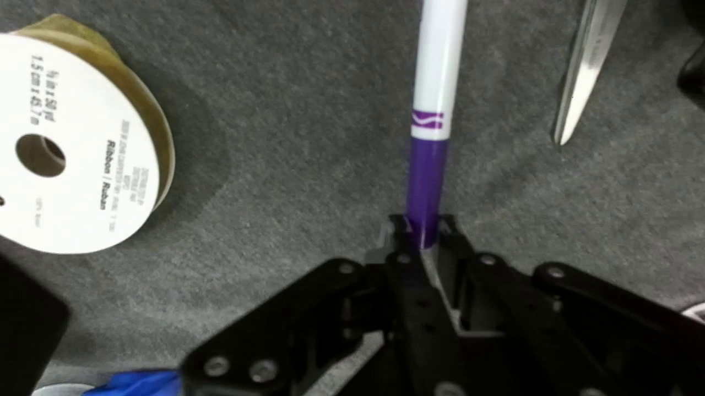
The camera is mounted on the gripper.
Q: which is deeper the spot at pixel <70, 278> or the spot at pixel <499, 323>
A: spot at pixel <70, 278>
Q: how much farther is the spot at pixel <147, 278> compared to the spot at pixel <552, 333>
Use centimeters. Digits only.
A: 14.3
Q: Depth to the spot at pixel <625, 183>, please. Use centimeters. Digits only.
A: 21.4
